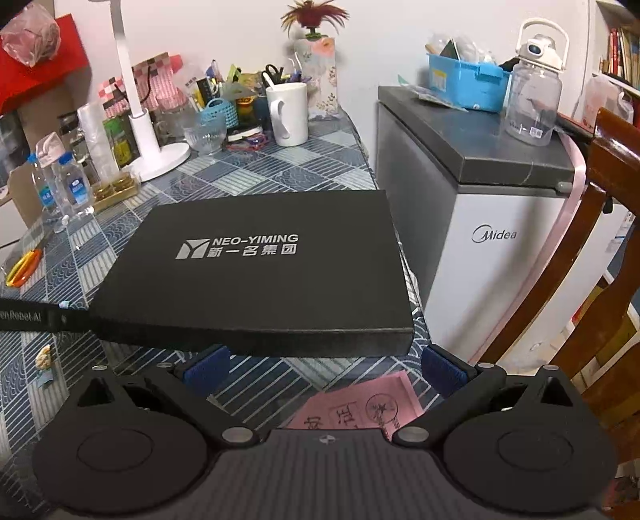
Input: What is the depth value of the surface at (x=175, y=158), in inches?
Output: 21.4
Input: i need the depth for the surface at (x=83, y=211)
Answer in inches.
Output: 17.6
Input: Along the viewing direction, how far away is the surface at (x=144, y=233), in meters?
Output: 0.317
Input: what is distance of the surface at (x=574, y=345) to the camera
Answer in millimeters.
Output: 284
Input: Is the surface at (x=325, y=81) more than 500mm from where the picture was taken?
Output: yes
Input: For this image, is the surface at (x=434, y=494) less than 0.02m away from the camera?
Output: no
